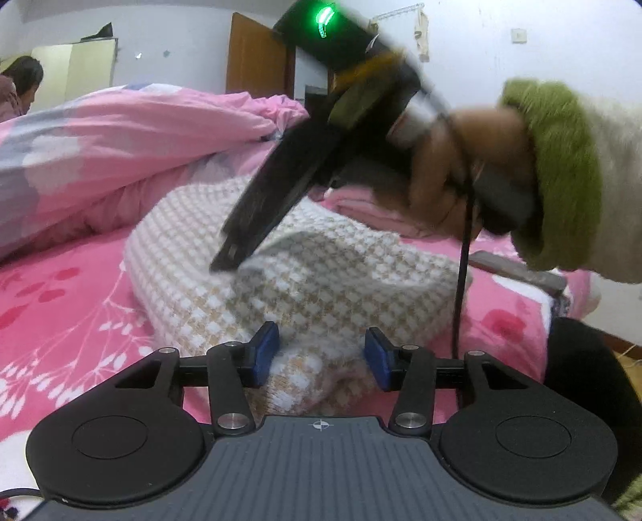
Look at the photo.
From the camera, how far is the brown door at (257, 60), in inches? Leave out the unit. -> 73.8
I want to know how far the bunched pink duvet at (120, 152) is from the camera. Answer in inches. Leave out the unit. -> 18.3
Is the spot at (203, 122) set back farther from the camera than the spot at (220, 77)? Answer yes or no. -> no
